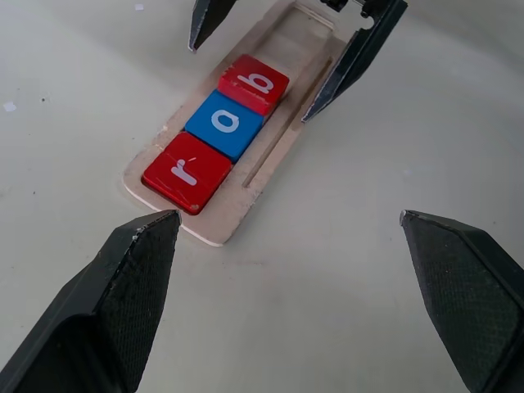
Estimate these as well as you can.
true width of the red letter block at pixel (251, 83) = 3 centimetres
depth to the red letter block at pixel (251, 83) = 17 centimetres
